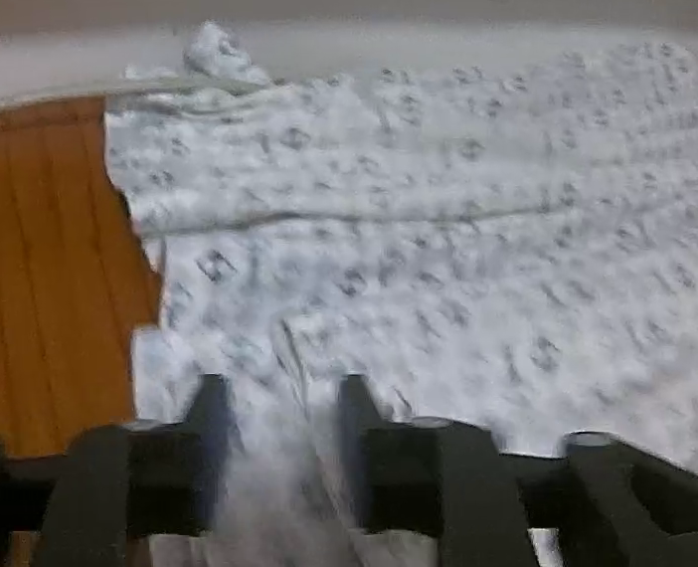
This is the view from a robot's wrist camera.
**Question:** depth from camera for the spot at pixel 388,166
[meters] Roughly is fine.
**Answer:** It's roughly 0.33 meters from the lens.

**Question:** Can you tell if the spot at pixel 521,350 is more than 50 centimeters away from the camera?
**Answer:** no

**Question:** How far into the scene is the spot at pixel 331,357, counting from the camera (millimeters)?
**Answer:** It's about 236 millimeters away.

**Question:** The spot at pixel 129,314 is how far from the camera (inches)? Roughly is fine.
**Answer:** Roughly 10 inches.

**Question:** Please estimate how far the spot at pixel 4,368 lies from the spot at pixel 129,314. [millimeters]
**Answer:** Estimated: 48 millimeters.

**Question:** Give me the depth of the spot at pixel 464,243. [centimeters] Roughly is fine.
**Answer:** Depth: 29 centimeters.

